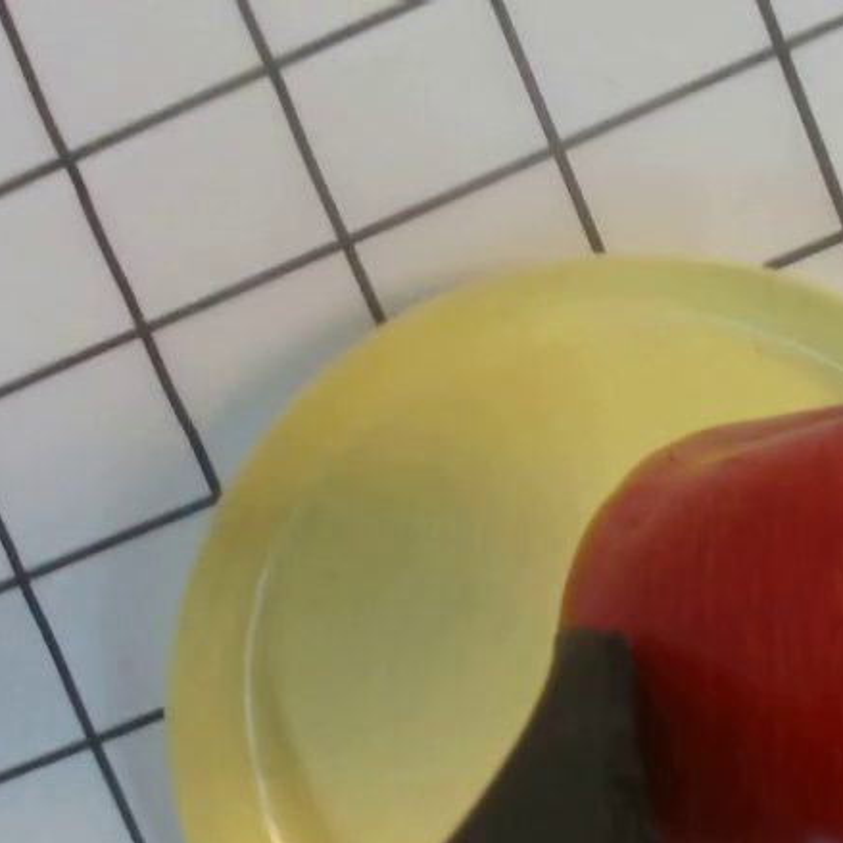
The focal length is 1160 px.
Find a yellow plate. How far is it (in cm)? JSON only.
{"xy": [379, 580], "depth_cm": 24.4}
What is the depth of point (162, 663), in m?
0.253
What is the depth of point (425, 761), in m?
0.247
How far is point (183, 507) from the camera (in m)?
0.250
